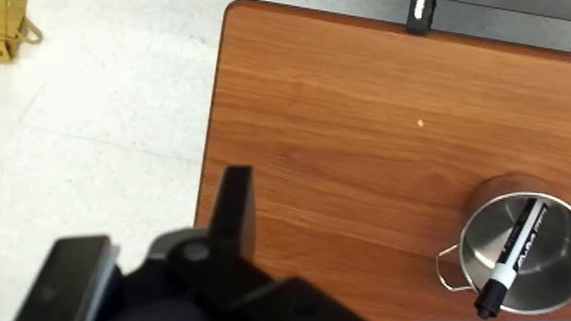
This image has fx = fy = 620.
true distance the desk at (351, 137) to the marker at (520, 243): 6.7 in
camera range to the marker at (520, 243): 20.2 in
the desk at (351, 137) depth from viewpoint: 22.2 in
distance camera to the surface at (108, 87): 60.5 in
3D distance between the surface at (61, 22) and the surface at (341, 266): 47.4 in
